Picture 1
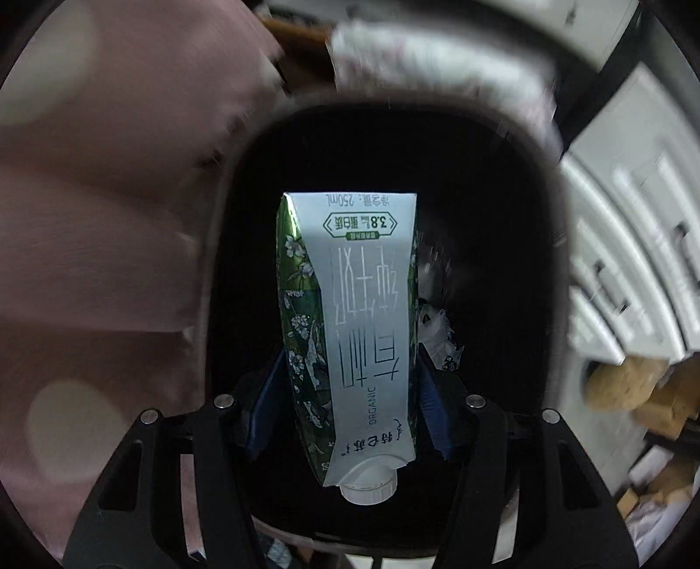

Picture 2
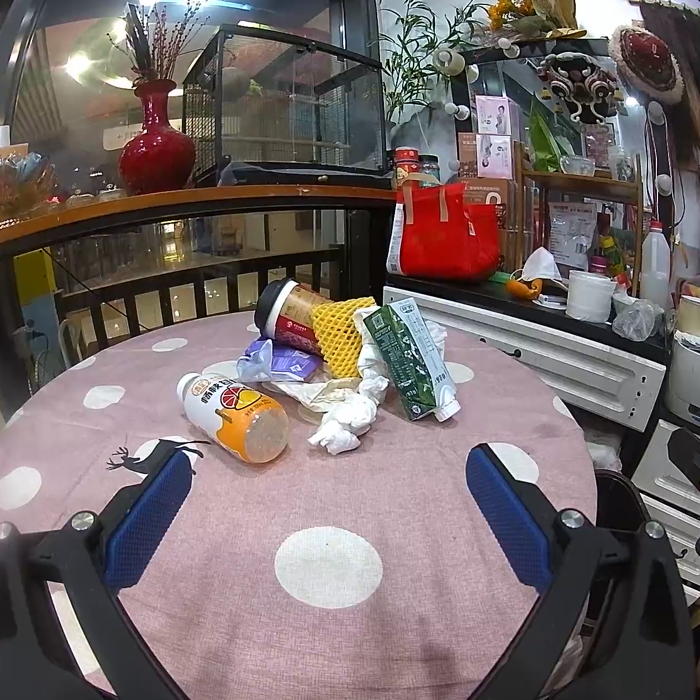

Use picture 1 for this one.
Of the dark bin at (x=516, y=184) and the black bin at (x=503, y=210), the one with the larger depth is the black bin.
